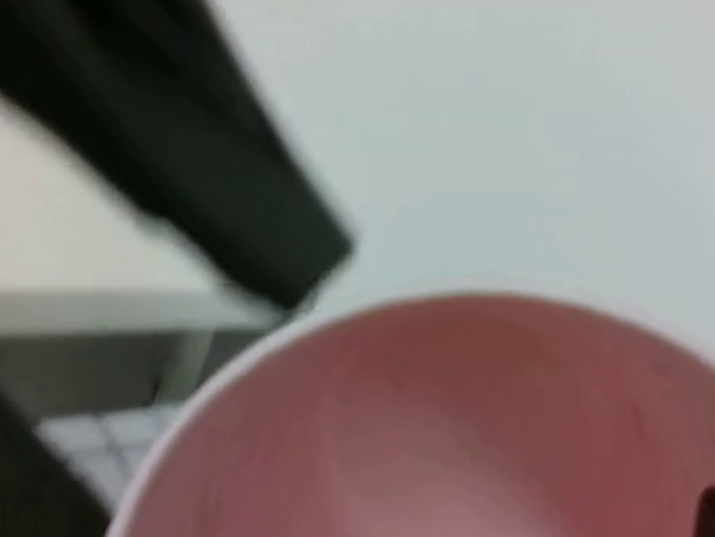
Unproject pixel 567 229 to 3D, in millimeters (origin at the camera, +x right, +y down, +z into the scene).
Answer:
(114, -21, 540)

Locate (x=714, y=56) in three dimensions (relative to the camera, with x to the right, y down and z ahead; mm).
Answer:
(177, -105, 497)

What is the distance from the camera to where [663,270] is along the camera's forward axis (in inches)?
20.17

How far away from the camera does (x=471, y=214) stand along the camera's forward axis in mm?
578

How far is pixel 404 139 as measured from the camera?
604mm

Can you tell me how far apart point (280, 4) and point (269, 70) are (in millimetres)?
43

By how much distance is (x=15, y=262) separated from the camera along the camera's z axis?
0.65 meters

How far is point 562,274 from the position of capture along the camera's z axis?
0.55 metres

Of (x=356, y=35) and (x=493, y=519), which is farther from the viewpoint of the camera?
(x=356, y=35)

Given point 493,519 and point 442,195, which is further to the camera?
point 442,195

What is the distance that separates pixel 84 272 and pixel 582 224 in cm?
32.8

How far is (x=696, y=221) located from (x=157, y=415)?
353 mm

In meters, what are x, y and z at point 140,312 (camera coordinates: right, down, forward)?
(-0.147, 0.030, 0.677)

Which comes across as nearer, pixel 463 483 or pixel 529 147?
pixel 463 483

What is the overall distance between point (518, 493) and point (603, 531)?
0.01 metres

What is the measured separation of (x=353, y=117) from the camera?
2.056 feet

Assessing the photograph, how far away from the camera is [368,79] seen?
617 mm

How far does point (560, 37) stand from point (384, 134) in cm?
12.7

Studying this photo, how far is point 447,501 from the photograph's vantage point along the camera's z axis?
157mm

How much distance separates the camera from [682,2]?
50.3cm

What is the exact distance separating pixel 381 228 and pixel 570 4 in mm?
176
